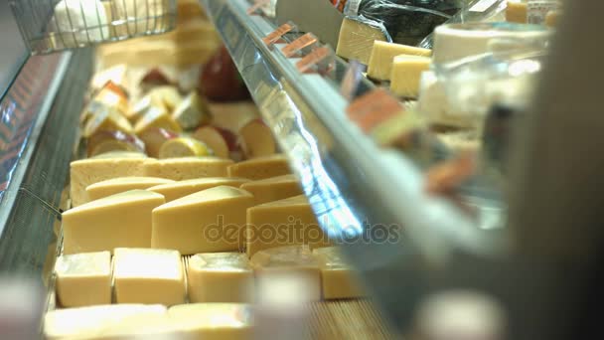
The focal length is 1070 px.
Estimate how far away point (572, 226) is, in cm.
99.3
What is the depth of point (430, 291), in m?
0.998
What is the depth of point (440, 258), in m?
0.994
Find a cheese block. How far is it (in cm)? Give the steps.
Location: (110, 223)
Opposite edges: (63, 238), (164, 202)
Apparent size = √((164 - 63)² + (238 - 202)²) = 107 px
True size ≈ 17.3 cm
Depth = focal length × true size / apparent size = 1070 × 17.3 / 107 = 173.0 cm
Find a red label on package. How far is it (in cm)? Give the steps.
Location: (373, 108)
Opposite edges: (349, 117), (397, 100)
Apparent size = √((397 - 349)² + (117 - 100)²) = 51 px
True size ≈ 5.6 cm
Depth = focal length × true size / apparent size = 1070 × 5.6 / 51 = 117.5 cm
